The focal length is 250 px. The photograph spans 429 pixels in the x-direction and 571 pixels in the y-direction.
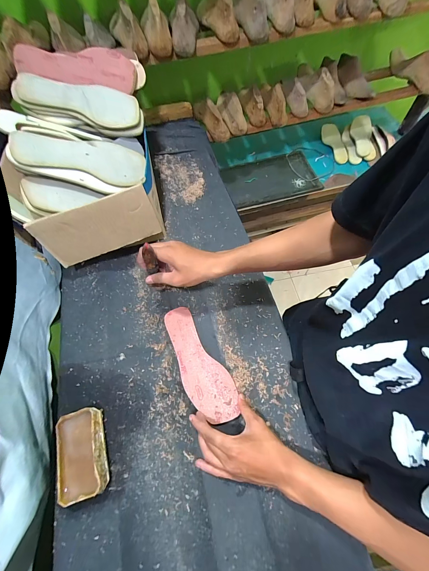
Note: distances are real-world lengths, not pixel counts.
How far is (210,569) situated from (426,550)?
0.292m

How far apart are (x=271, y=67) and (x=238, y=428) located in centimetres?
125.9

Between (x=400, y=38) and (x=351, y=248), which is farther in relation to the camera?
(x=400, y=38)

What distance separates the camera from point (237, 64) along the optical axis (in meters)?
0.887

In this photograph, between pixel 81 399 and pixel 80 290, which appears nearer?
pixel 81 399

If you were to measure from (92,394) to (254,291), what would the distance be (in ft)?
1.273

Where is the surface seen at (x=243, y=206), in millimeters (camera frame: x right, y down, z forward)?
(121, -329, 1029)

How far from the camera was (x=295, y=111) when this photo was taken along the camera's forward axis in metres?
0.852

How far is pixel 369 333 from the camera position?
10.16 inches

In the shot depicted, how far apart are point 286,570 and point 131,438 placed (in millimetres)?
306

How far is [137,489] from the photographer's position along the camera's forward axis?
0.419 metres

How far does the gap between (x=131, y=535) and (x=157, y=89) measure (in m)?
1.309

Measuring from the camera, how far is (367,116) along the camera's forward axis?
113.2cm

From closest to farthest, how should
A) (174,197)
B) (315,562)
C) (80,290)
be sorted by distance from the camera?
(315,562) < (80,290) < (174,197)

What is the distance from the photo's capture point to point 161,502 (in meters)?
0.418

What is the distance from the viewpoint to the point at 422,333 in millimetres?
193

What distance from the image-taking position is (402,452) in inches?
8.83

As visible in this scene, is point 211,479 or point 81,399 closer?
point 211,479

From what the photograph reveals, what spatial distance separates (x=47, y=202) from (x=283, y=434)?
0.617 m

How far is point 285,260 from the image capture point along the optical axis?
41.3 centimetres

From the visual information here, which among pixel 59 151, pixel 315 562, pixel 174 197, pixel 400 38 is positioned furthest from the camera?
pixel 400 38

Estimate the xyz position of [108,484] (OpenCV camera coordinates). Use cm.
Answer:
(-17.3, 32.4, 40.0)

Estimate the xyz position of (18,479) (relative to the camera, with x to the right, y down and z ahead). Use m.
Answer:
(-0.392, 0.390, 0.494)
